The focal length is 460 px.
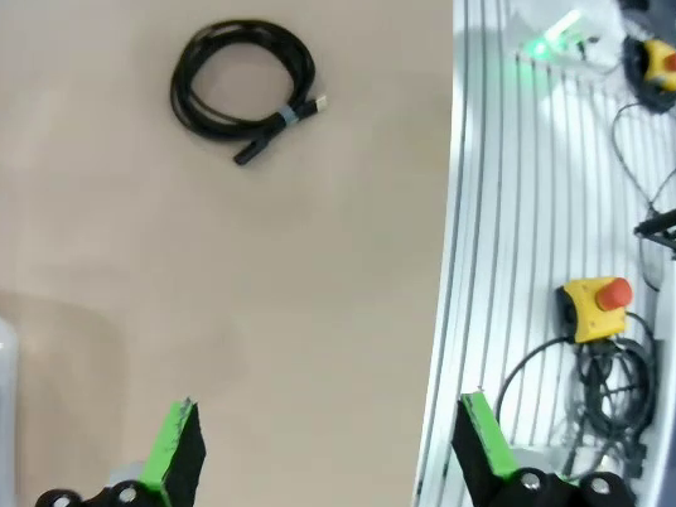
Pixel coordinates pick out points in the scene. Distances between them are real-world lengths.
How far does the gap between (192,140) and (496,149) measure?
16.49 inches

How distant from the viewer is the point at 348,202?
0.412 m

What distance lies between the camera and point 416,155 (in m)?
0.432

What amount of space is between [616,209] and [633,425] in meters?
0.334

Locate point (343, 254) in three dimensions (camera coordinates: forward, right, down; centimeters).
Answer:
(40.2, 0.5, 0.0)

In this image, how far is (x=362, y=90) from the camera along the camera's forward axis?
438mm

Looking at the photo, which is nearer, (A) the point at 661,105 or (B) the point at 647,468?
(B) the point at 647,468

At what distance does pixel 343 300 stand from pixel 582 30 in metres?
0.607

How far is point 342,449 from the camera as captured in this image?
0.369 meters

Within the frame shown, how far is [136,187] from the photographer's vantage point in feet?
1.269

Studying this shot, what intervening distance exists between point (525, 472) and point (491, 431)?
0.019m

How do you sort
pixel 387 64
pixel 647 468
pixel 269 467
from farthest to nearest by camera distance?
pixel 647 468
pixel 387 64
pixel 269 467

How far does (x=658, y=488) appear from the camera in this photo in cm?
49.0

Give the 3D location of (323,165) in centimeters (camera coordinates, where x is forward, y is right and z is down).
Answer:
(41.6, -1.3, -8.1)

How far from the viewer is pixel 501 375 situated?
1.810 ft

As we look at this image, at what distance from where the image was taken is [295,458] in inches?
14.25

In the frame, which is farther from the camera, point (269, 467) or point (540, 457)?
point (540, 457)

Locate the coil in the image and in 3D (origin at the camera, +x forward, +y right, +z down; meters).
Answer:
(245, 76), at (0.423, -0.090, -0.176)
